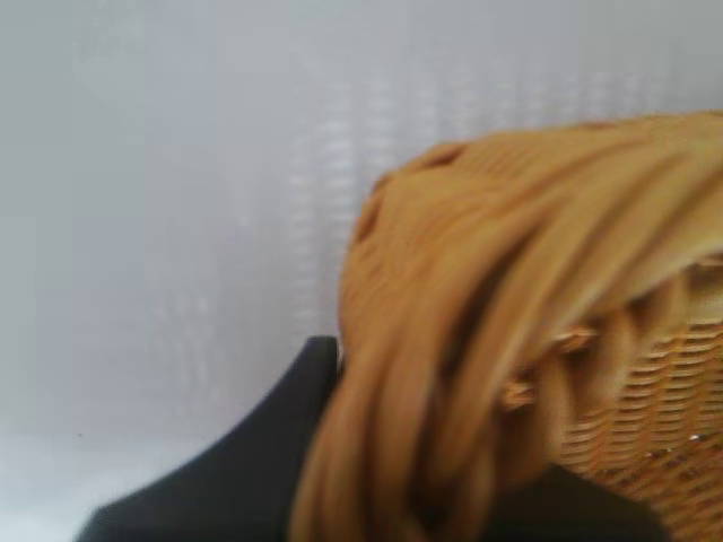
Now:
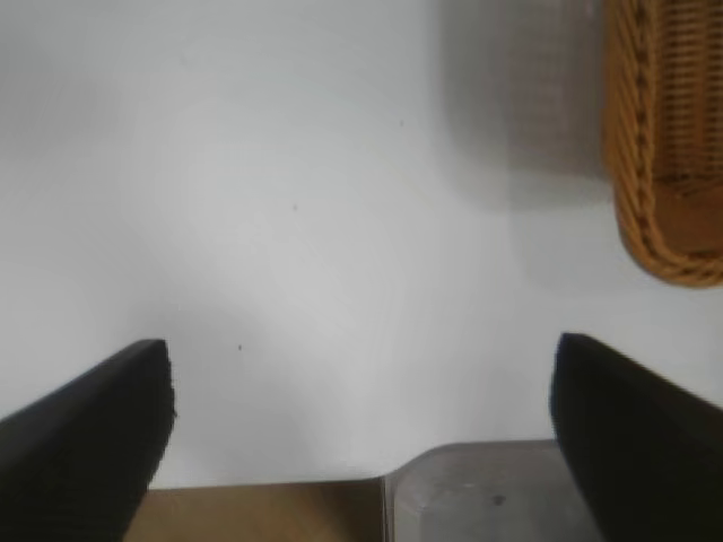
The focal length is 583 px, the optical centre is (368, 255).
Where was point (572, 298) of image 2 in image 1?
out of view
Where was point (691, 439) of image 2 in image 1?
on the gripper
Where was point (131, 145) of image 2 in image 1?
out of view
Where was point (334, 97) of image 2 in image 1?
out of view
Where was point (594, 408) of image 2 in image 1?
on the gripper
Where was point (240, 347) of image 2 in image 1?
out of view
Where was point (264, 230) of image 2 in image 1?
out of view
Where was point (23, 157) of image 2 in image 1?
out of view
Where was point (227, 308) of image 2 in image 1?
out of view
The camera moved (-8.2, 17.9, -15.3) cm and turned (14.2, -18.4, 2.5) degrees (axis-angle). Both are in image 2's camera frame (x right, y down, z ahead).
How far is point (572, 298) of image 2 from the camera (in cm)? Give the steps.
Match in image 1: out of view, so can't triangulate
Depth by eye: about 34.5 cm
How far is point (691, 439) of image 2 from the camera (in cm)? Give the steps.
Match in image 1: it moves with the camera, so can't triangulate
Depth by eye: about 7.8 cm
